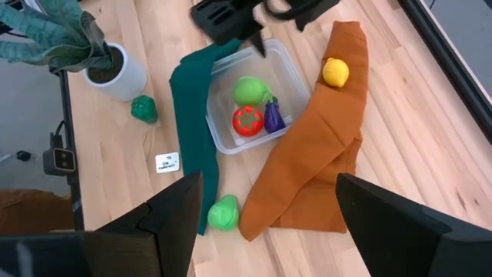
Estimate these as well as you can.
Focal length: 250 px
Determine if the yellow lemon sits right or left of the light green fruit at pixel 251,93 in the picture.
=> Right.
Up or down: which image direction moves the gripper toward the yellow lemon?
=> Up.
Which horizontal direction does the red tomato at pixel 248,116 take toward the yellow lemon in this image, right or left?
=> Right.
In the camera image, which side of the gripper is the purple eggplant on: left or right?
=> Right.
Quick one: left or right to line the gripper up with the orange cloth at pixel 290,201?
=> Right.
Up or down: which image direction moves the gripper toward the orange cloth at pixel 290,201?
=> Down.
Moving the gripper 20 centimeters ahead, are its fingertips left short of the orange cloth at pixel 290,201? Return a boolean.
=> True
